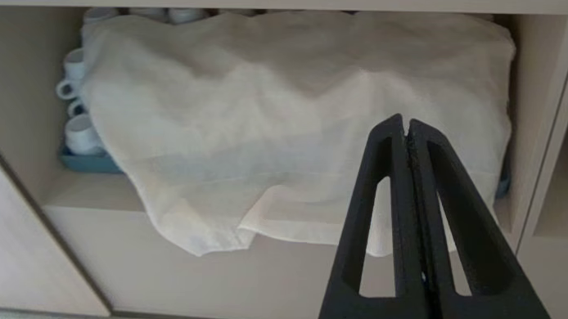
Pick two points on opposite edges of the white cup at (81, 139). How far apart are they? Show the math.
Real size: about 7.3 cm
Endpoints: (71, 118), (89, 154)
Apparent size = sqrt((89 - 71)^2 + (154 - 118)^2) = 40 px
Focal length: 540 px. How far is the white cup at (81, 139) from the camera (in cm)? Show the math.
Depth = focal length * real size / apparent size = 540 * 7.3 / 40 = 98.5 cm
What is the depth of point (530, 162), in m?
0.732
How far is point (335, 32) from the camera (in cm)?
88.4
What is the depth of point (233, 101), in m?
0.837
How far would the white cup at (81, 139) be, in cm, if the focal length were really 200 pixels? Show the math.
Depth = focal length * real size / apparent size = 200 * 7.3 / 40 = 36.5 cm
